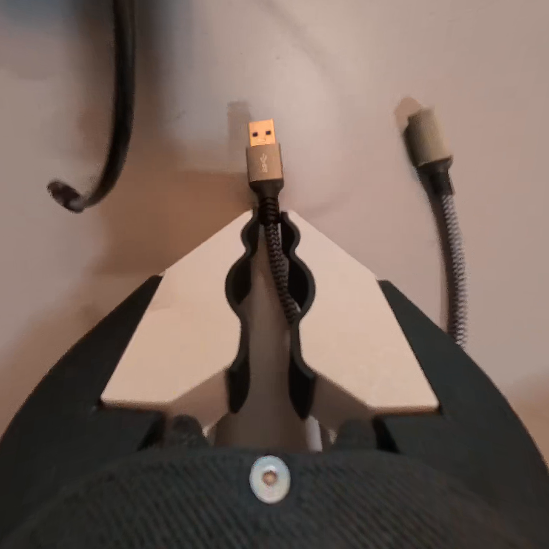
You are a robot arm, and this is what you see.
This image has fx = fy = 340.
If I'm looking through this camera, how far away is the grey socket connector at (427, 143)? (Unit: centimetres) Leave out the unit.
16.8
Not the pixel distance, the real one: how far is the surface at (313, 303) from the grey socket connector at (427, 143)? (Unit: centimetres) Leave out the unit.
12.9
which is nearer, the surface at (433, 419) or the surface at (498, 209)
surface at (433, 419)
ok so the surface at (150, 5) and the surface at (276, 344), which one is further away from the camera in this shot
surface at (150, 5)
Say the depth of the surface at (35, 329). (Unit: centimetres) Leave out the unit.
16.1
In three-dimensional space, how far apart are the surface at (35, 329) and the surface at (276, 344)? (Unit: centimetres) Leave out the unit.
11.2
How much distance separates the camera from the surface at (313, 303)? (Unit: centimetres) Leave out the unit.
8.7
